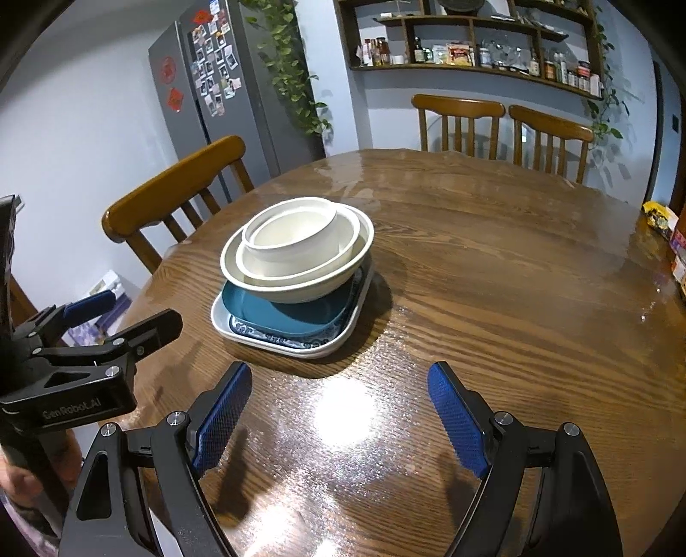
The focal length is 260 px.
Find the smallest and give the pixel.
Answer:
(292,234)

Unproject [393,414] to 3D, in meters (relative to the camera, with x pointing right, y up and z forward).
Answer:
(0.038, -0.087, 0.173)

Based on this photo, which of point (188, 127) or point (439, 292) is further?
point (188, 127)

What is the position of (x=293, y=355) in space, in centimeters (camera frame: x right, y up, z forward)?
(-3.7, -5.0, 20.3)

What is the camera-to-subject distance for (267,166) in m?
1.16

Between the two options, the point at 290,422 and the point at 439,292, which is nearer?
the point at 290,422

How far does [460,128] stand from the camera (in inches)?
38.11

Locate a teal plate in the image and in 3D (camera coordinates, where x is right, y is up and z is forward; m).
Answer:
(292, 315), at (-0.045, -0.021, 0.239)

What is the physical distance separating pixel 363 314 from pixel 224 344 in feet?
0.47

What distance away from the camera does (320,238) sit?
0.20 m

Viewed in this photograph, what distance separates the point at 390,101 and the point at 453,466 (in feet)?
5.20

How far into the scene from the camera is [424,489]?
129 millimetres

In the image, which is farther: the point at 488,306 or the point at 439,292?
the point at 439,292

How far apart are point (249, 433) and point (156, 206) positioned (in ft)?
1.71

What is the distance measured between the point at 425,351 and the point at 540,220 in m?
0.31

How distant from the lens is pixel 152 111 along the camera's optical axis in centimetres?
108.7

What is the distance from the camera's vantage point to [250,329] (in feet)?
0.79

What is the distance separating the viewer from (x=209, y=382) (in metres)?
0.21

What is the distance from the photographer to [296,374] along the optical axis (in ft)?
0.69
